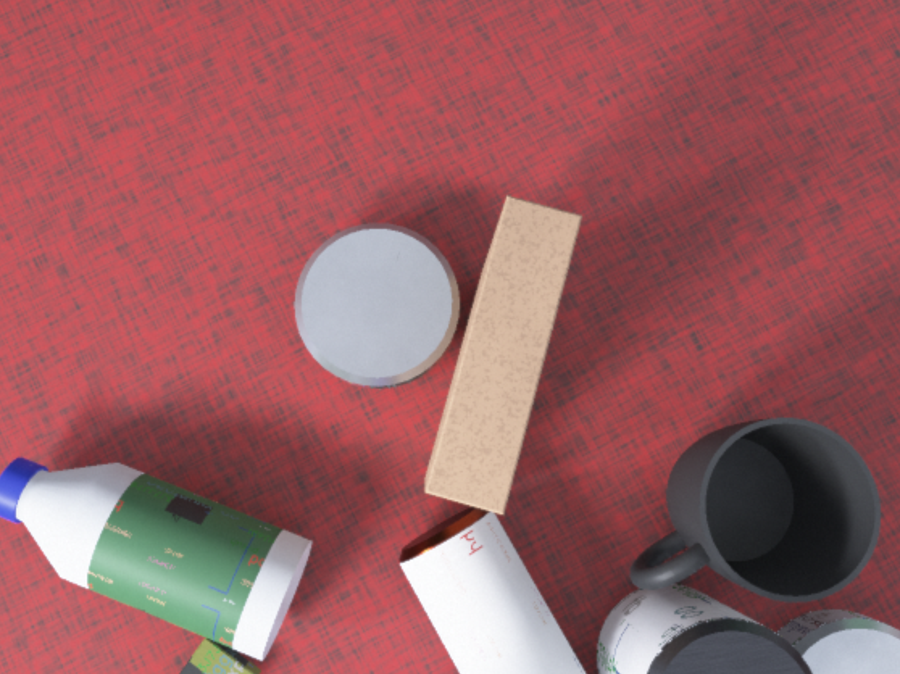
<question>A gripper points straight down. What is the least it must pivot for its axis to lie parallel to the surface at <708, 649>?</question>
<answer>around 90 deg</answer>
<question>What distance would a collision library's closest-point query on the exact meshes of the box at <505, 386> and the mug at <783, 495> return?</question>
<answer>around 3.1 inches</answer>
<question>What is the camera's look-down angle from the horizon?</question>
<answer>around 83 deg</answer>
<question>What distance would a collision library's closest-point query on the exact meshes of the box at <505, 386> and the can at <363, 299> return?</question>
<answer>around 0.2 inches</answer>
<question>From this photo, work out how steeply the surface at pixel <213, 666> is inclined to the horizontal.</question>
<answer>around 0 deg</answer>
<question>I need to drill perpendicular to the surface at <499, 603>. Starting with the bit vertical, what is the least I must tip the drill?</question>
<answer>around 15 deg</answer>
